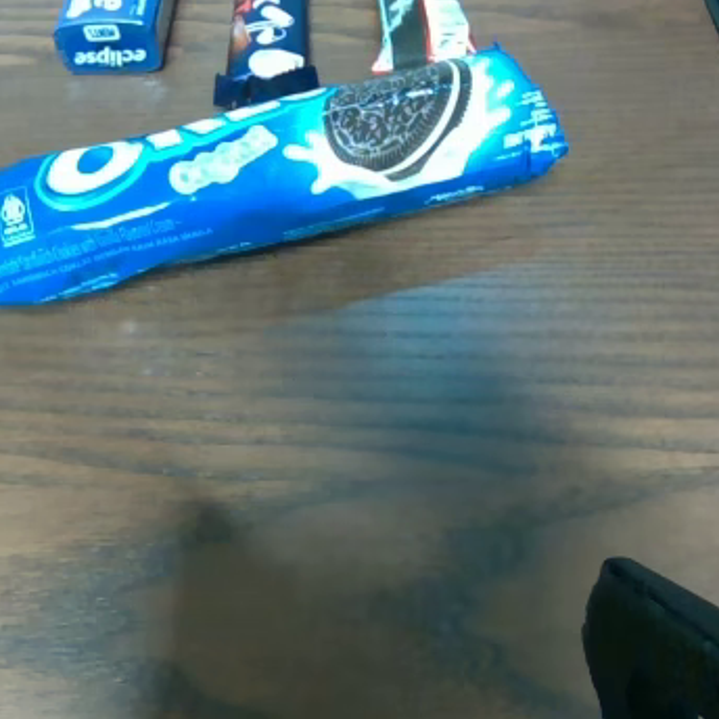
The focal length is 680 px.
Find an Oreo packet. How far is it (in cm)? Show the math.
Position in the image: (331, 159)
Edge pixels: (236, 109), (268, 246)
Size in pixels = sqrt((268 - 236)**2 + (246 - 109)**2) = 141 px
Physical size ~ 4.1 cm
Distance = focal length * physical size / size in pixels = 680 * 4.1 / 141 = 19.8 cm
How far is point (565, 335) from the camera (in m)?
0.202
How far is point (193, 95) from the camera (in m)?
0.262
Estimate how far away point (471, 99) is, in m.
0.193
